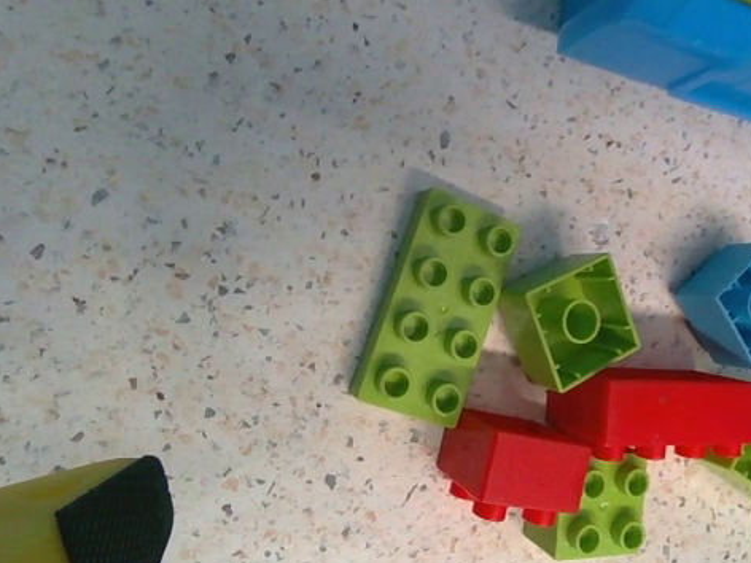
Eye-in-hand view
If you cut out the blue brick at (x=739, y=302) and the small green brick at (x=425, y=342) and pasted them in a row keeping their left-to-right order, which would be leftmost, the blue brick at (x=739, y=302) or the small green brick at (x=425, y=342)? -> the small green brick
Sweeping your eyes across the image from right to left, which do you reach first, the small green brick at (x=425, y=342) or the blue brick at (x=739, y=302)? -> the blue brick
